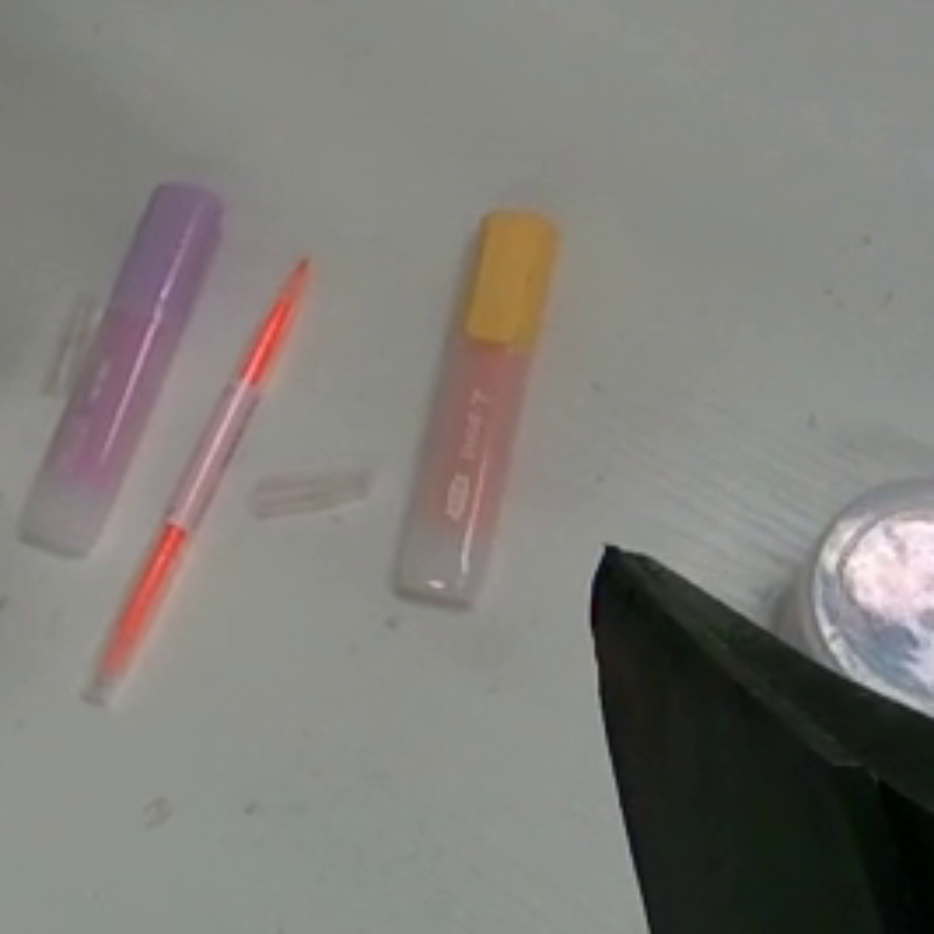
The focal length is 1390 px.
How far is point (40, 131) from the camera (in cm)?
46.9
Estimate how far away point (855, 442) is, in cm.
37.9
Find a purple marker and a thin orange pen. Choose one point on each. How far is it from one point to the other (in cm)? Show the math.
Purple marker: at (155, 295), depth ≈ 42.0 cm
Thin orange pen: at (239, 400), depth ≈ 41.4 cm
Difference in the image plane ≈ 4.1 cm
Depth difference = 42.0 - 41.4 = 0.6 cm
Total distance = √(difference in the image plane² + depth difference²) = √(4.1² + 0.6²) = 4.1 cm
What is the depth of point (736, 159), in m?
0.42
